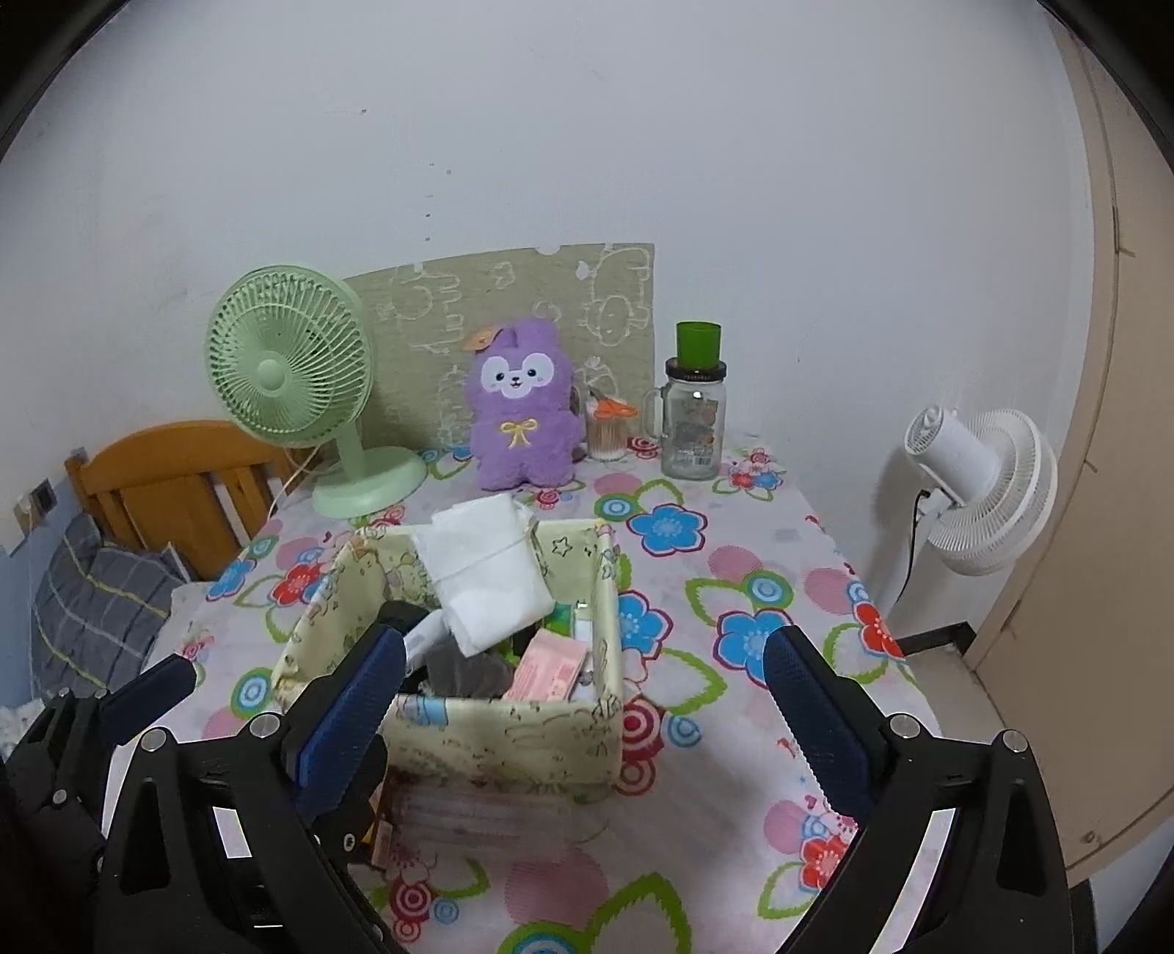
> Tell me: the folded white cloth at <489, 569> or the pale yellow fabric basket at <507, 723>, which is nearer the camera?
The pale yellow fabric basket sits closer.
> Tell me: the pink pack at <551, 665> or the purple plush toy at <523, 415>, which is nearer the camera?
The pink pack sits closer.
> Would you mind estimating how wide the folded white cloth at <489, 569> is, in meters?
Around 0.070 m across.
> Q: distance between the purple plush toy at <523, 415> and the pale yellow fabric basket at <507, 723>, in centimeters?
That's roughly 39.0 cm.
